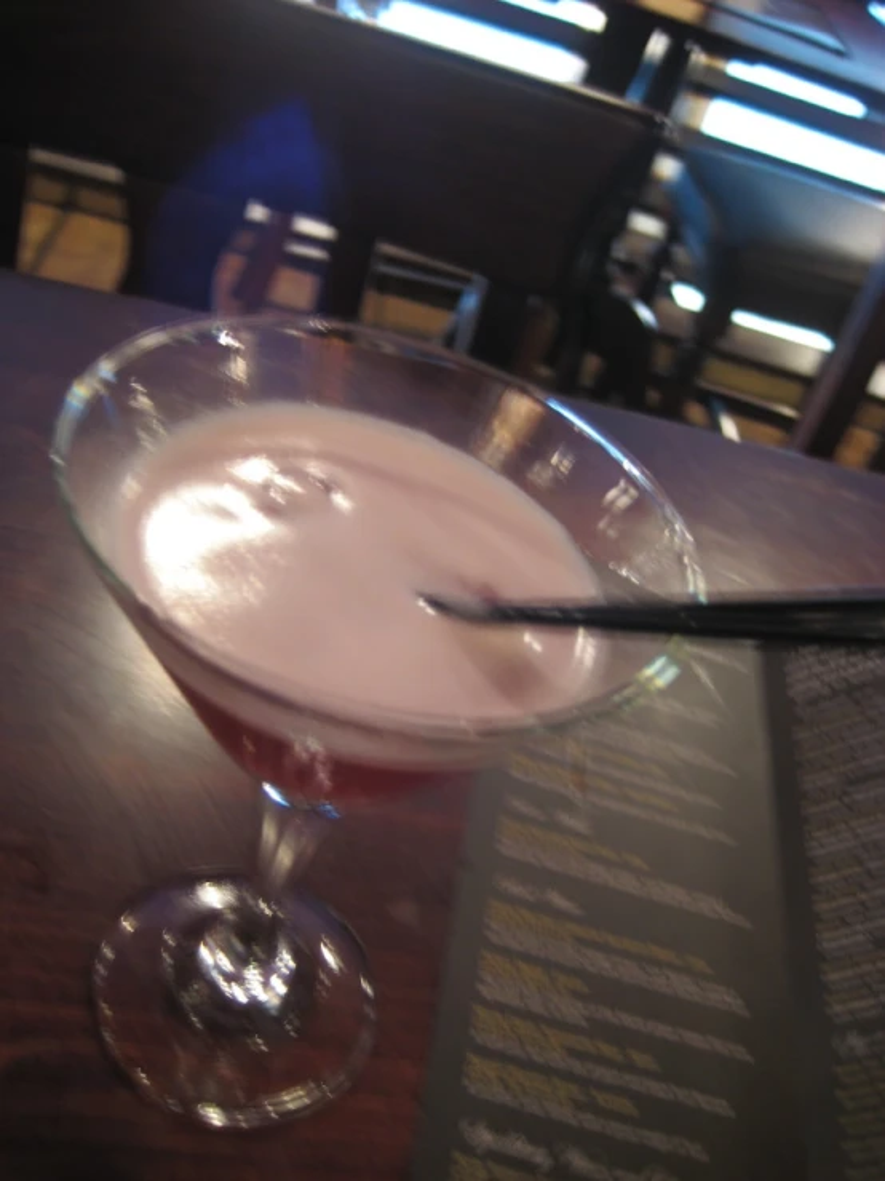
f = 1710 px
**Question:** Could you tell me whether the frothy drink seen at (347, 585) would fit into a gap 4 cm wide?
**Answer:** No

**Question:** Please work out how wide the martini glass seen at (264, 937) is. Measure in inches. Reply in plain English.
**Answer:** Measured across, the martini glass seen at (264, 937) comes to 4.5 in.

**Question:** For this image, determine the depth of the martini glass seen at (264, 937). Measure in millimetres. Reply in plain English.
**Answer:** The martini glass seen at (264, 937) has a depth from the camera of 369 mm.

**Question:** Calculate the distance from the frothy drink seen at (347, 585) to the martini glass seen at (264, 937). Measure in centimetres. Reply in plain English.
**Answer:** The distance of the frothy drink seen at (347, 585) from the martini glass seen at (264, 937) is about 9.1 cm.

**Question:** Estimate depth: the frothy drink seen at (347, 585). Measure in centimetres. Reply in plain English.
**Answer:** The distance from the camera to the frothy drink seen at (347, 585) is 32.3 cm.

